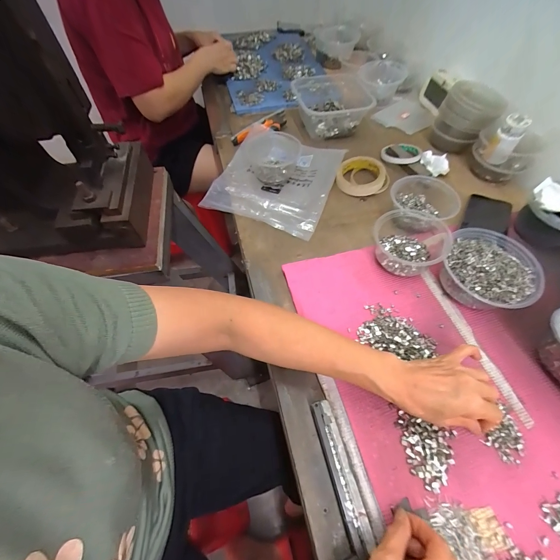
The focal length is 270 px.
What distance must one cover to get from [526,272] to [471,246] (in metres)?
0.077

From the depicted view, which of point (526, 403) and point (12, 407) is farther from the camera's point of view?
point (526, 403)

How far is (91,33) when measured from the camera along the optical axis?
23.45 inches

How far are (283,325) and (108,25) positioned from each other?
0.712 m

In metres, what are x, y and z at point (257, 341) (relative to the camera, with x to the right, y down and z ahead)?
(-0.026, 0.072, 0.321)

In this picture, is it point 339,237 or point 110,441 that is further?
point 339,237

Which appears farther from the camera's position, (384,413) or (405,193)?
(405,193)

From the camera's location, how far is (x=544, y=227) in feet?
1.567

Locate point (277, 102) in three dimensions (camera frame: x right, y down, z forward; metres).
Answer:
(-0.006, -0.470, 0.726)

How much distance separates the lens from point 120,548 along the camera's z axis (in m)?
0.252

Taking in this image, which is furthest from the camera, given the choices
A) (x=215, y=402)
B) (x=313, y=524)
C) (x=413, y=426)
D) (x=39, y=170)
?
(x=215, y=402)

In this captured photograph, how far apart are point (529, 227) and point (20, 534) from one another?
0.735 metres

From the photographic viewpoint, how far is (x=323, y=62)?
88.8 centimetres

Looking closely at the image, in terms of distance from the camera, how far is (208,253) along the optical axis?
92.6 cm

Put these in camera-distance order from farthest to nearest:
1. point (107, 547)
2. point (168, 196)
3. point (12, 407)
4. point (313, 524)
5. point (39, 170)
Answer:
point (168, 196) → point (39, 170) → point (313, 524) → point (107, 547) → point (12, 407)

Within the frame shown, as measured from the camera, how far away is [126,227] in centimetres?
48.8

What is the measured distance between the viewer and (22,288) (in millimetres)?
184

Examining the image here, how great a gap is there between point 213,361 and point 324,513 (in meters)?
0.656

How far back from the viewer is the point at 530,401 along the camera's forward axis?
356 mm

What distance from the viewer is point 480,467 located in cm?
31.7

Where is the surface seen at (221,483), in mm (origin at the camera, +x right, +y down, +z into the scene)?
(-105, 362, 486)

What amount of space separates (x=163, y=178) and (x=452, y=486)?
0.749 metres

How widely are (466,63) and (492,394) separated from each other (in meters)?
0.752
